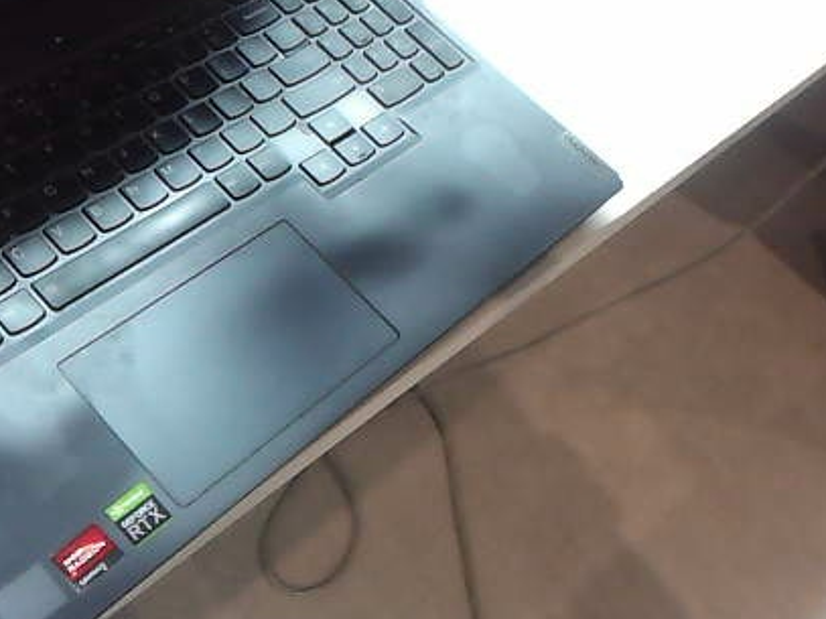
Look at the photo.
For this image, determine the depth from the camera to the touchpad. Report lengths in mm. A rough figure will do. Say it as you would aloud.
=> three hundred seventy millimetres
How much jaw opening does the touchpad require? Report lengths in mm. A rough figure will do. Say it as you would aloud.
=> seventy-four millimetres
